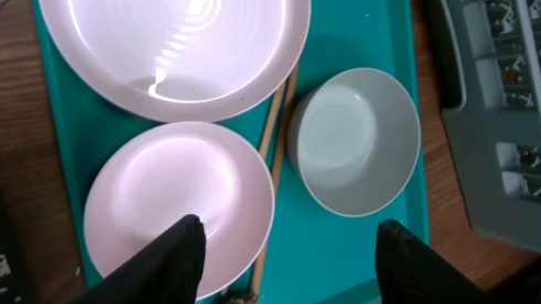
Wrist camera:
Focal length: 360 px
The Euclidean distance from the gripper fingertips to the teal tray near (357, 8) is 27.6 centimetres.
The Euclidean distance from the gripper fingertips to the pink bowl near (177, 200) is 19.4 centimetres.
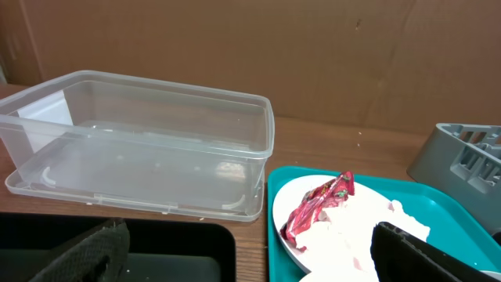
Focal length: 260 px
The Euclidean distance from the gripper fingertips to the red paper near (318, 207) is 22.8 centimetres.
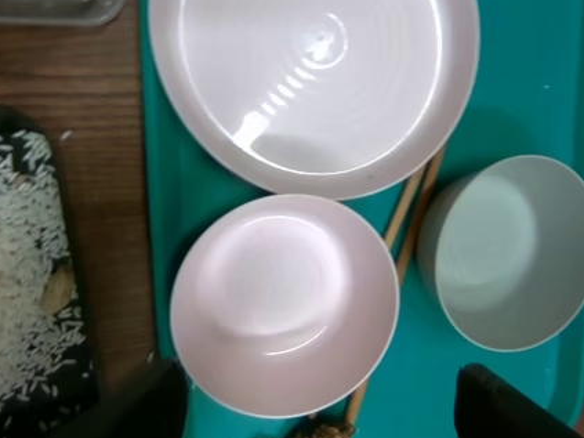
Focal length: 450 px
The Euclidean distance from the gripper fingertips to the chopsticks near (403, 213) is 20.1 centimetres.
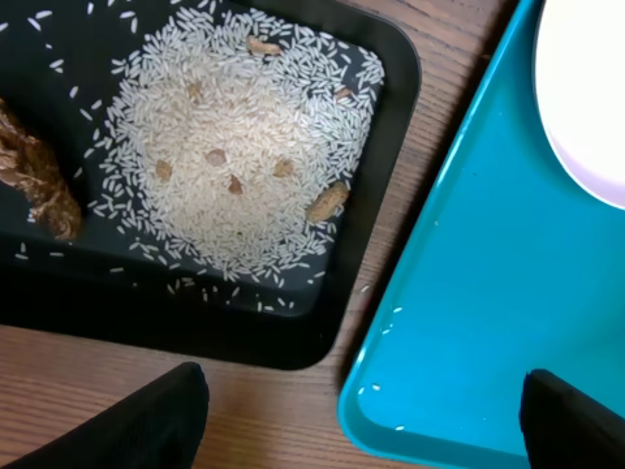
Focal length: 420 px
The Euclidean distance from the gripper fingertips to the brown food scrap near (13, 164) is 19.8 centimetres.
